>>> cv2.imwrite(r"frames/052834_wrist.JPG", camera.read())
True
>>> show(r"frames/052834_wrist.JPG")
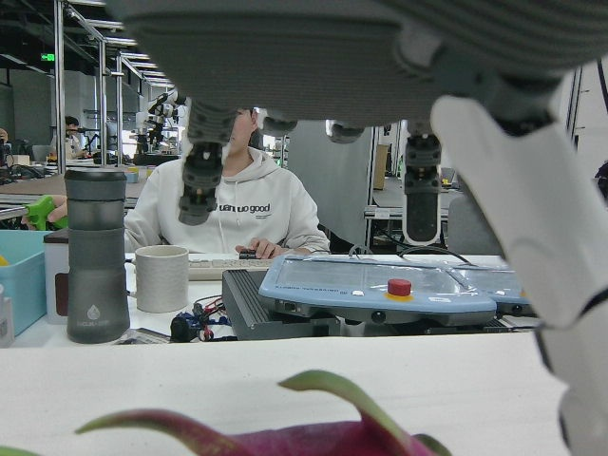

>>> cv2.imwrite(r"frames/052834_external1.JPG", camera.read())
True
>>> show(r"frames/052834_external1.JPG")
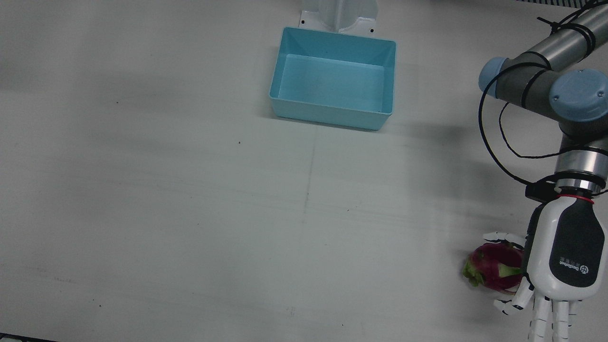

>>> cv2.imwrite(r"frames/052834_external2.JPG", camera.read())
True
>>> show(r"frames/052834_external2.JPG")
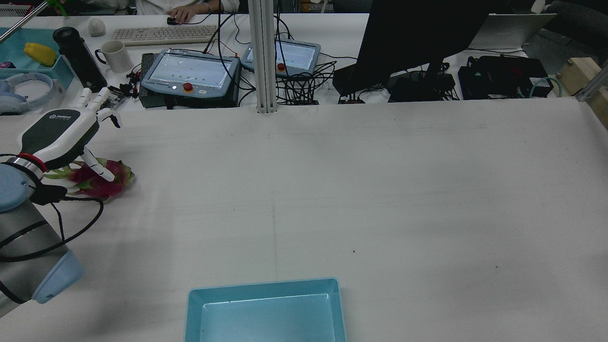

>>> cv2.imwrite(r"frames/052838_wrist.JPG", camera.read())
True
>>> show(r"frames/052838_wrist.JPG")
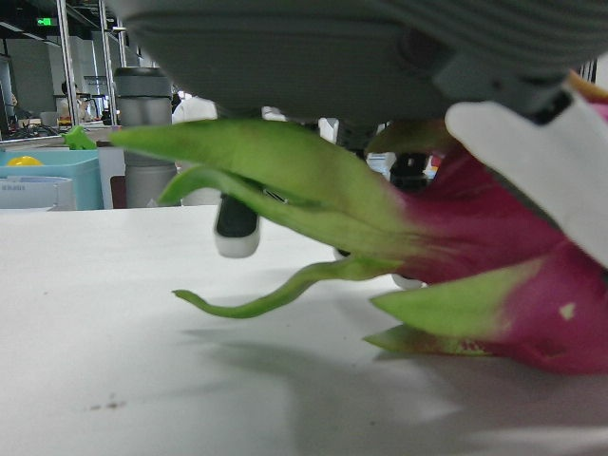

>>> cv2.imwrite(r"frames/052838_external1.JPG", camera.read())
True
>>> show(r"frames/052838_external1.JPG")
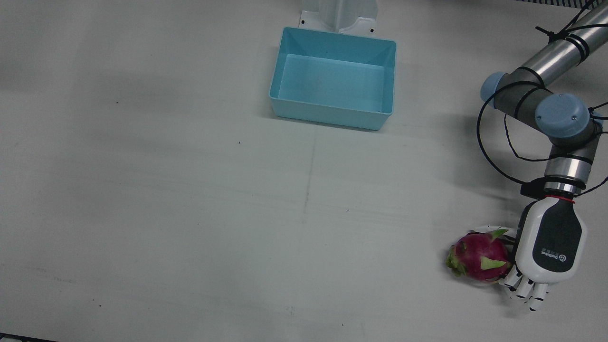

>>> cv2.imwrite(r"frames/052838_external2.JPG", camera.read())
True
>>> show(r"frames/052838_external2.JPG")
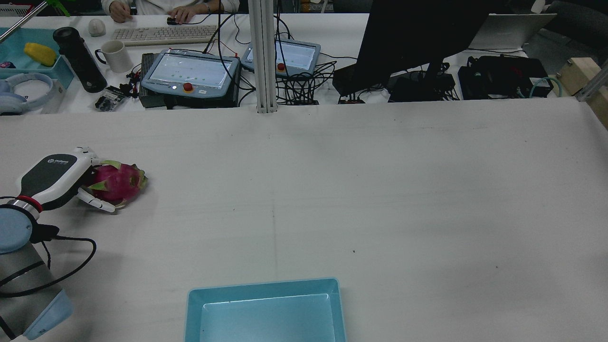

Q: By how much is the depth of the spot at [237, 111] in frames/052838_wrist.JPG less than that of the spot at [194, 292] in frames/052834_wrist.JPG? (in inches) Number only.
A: 26
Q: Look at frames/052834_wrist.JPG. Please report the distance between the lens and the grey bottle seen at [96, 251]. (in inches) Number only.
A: 22
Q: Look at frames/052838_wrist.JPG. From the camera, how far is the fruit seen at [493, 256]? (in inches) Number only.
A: 5
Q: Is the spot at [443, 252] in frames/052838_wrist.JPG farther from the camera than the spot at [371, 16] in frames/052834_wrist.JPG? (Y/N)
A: Y
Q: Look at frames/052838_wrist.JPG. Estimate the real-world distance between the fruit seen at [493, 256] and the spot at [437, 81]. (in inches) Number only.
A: 3
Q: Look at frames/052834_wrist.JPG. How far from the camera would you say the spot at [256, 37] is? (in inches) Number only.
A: 3
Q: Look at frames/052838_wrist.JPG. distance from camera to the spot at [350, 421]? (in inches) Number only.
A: 6
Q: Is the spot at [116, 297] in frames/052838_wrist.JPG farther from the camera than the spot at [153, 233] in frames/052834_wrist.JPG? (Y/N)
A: N
